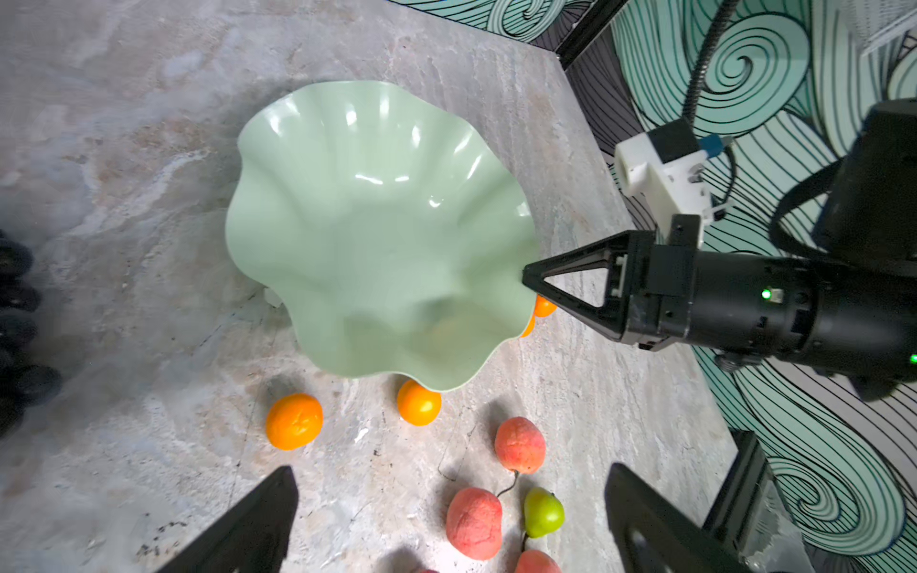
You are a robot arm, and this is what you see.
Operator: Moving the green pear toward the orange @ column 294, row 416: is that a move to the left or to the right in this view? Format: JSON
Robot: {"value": "left"}
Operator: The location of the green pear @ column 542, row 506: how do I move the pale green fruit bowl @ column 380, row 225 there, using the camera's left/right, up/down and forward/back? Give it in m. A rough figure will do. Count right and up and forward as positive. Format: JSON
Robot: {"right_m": 0.14, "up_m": -0.22, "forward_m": -0.02}
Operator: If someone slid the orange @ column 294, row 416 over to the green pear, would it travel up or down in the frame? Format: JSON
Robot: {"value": "down"}
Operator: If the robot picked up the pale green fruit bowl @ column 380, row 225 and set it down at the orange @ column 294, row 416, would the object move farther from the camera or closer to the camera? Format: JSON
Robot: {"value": "closer"}
